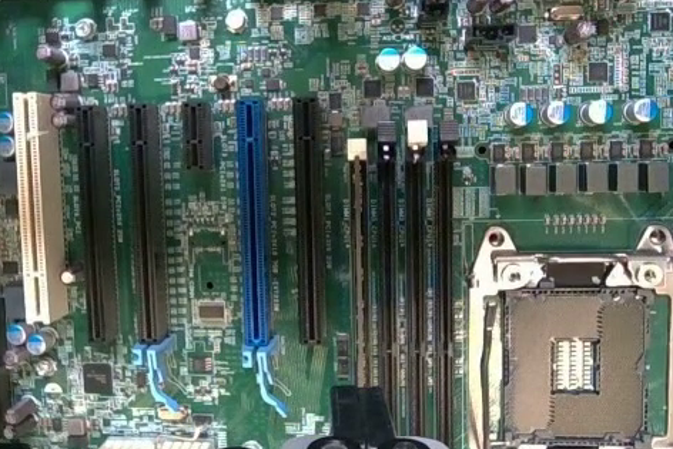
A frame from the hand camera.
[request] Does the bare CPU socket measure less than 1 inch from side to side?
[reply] no
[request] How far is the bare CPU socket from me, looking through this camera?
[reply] about 8.0 inches
